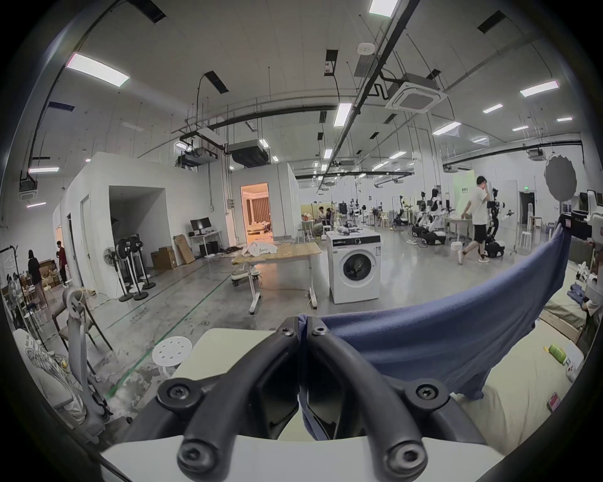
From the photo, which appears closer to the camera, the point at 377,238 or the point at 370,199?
the point at 377,238

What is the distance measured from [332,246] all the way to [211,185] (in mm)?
5720

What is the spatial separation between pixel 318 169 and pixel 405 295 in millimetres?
8129

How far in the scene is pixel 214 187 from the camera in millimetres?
5837

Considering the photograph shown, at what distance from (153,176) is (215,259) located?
3067 millimetres

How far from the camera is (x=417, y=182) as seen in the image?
5.94 m

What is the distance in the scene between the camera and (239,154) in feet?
16.71

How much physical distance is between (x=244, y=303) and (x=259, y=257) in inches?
33.96

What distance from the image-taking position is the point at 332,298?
227.2 cm

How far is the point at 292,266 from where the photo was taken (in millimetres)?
3887

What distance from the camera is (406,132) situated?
19.528ft

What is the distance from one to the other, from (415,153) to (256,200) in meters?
6.88

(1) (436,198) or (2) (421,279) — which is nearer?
(2) (421,279)

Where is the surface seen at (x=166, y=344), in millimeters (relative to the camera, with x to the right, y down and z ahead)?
(-910, 692, 830)

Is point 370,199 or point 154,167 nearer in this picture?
point 154,167

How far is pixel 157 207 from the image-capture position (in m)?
4.02

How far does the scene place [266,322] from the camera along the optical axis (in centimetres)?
184.5

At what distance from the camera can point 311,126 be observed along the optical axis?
717.5 centimetres

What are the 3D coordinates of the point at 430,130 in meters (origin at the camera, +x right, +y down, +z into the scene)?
(5.193, -4.517, 5.019)

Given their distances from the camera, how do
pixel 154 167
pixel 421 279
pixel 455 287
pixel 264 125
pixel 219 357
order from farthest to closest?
pixel 264 125 > pixel 154 167 > pixel 421 279 > pixel 455 287 > pixel 219 357

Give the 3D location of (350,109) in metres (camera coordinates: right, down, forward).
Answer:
(1.109, -2.994, 3.232)

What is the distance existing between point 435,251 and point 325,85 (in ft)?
18.96

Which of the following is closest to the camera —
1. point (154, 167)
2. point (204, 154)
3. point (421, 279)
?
point (421, 279)
